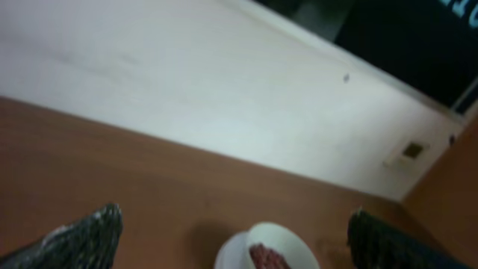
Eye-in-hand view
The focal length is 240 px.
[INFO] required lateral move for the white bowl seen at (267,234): right
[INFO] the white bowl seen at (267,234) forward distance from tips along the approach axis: 21.7 centimetres
